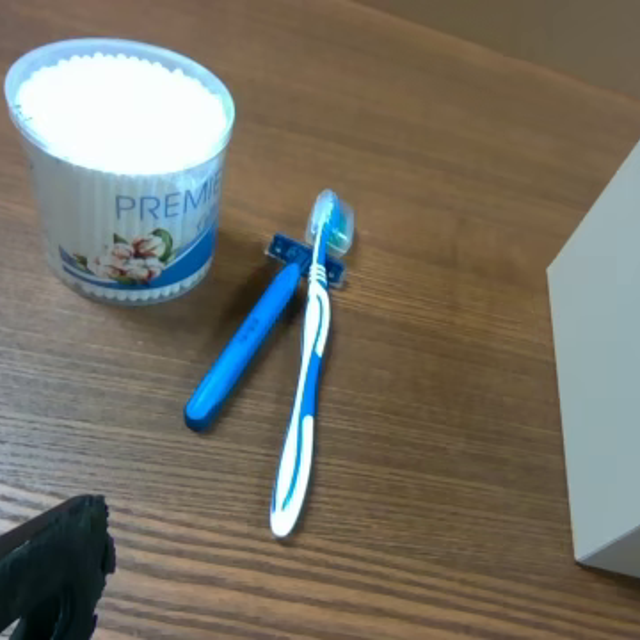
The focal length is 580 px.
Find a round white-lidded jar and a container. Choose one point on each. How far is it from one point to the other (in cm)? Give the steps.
Round white-lidded jar: at (123, 112), depth ≈ 21.9 cm
Container: at (130, 223), depth ≈ 22.1 cm
Difference across the image ≈ 4.2 cm
Depth difference = 22.1 − 21.9 = 0.2 cm
Straight-line distance = √(difference across the image² + depth difference²) = √(4.2² + 0.2²) = 4.2 cm
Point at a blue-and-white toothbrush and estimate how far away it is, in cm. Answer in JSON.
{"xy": [331, 219], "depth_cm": 30.6}
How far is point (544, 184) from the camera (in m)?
0.433
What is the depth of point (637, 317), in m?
0.249
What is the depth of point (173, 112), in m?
0.229
